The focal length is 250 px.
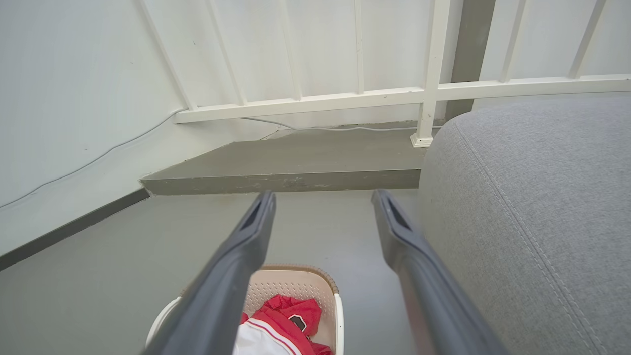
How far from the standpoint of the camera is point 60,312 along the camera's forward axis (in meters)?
0.58

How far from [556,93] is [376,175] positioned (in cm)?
54.7

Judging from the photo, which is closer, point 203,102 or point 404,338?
point 404,338

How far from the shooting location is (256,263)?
8.2 centimetres

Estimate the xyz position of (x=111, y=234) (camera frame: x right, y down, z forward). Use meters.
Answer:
(-0.671, 0.189, 0.785)

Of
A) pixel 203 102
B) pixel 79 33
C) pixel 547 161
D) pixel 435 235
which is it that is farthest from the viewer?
pixel 203 102

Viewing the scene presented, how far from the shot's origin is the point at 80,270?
0.69 metres

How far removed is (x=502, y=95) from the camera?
685 millimetres

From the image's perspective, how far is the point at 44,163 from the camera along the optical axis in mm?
702

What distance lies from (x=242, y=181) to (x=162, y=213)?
0.30m

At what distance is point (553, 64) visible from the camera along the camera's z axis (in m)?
0.67

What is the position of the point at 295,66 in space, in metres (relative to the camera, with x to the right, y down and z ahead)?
(-0.059, -0.327, 0.721)

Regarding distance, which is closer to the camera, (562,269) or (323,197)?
(562,269)

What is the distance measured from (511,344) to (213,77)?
39.78 inches

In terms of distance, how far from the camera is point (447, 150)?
0.40m

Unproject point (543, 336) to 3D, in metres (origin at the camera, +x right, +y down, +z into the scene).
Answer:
(0.179, 0.125, 0.183)

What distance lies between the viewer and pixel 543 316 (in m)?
0.19

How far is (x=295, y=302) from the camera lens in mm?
466

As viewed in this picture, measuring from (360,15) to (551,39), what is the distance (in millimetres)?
528

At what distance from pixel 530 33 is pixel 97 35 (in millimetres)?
1197

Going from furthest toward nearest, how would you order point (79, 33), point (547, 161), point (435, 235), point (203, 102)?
point (203, 102) → point (79, 33) → point (435, 235) → point (547, 161)

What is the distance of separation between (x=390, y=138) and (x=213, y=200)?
66.1cm

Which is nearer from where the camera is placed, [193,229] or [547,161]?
[547,161]
